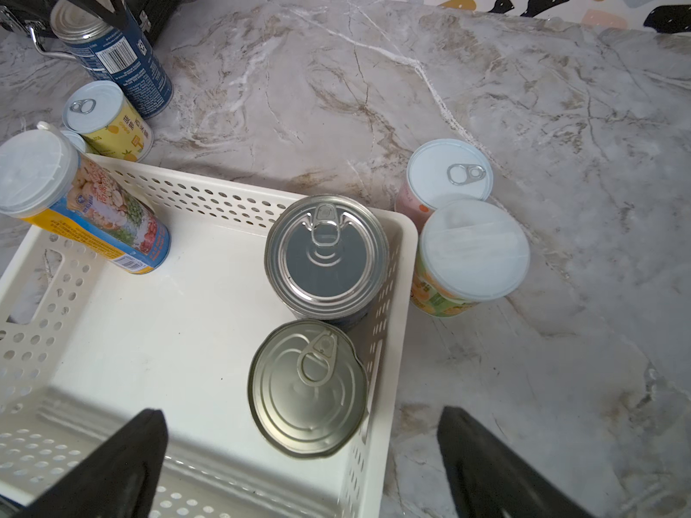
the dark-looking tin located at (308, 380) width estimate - 73 millimetres
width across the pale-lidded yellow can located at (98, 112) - 66 millimetres
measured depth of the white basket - 307 millimetres
